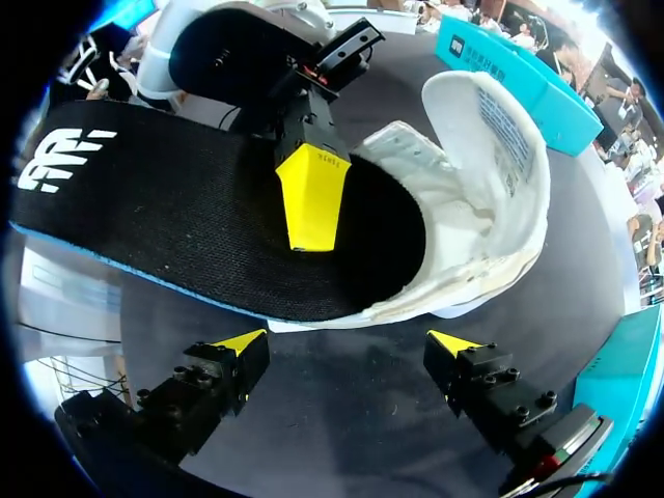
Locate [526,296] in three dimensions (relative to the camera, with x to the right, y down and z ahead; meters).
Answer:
(0.204, 0.046, 0.182)

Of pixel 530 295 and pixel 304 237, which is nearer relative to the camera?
pixel 304 237

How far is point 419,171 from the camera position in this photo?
0.397 ft

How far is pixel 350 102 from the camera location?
0.880 feet

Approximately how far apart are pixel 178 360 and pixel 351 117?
36.7cm

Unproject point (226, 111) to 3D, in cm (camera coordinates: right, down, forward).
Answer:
(-20.9, -25.0, 27.6)

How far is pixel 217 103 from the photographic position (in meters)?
0.289

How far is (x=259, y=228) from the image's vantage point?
0.242 feet

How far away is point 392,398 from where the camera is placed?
0.522 feet

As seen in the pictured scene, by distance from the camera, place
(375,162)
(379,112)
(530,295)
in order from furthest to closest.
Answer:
1. (379,112)
2. (530,295)
3. (375,162)

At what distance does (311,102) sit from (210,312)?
0.660 feet

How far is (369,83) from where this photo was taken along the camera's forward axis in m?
0.288

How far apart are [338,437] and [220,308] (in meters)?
0.166

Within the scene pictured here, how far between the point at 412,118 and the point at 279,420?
0.394m

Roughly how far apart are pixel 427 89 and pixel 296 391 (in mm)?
231

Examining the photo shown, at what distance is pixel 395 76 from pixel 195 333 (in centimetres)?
50.1

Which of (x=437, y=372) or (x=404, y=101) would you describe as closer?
(x=437, y=372)

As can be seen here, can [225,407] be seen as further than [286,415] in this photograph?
No

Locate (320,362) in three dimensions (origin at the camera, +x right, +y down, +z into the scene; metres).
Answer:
(-0.023, 0.092, 0.170)

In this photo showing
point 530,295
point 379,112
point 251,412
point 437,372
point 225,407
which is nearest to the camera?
point 225,407

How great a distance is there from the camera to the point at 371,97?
10.75 inches

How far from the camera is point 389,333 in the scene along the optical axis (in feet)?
0.581

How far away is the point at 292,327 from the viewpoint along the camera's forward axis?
172mm
